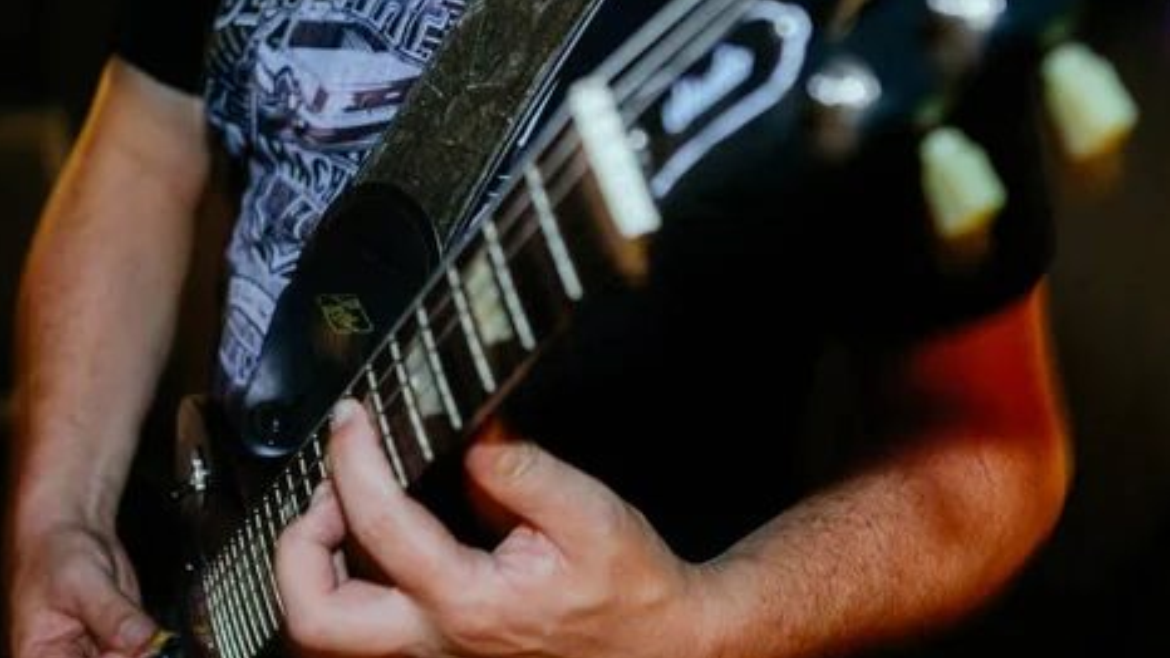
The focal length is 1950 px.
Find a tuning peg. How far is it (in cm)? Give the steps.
Position in the image: (960, 194)
Edges: (947, 129), (972, 262)
Apparent size = sqrt((972 - 947)^2 + (262 - 129)^2) = 135 px
True size ≈ 2.2 cm
Distance from the camera = focal length * true size / apparent size = 1950 * 2.2 / 135 = 31.8 cm
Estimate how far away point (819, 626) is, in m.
0.454
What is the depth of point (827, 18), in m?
0.330
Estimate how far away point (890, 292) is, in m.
0.446
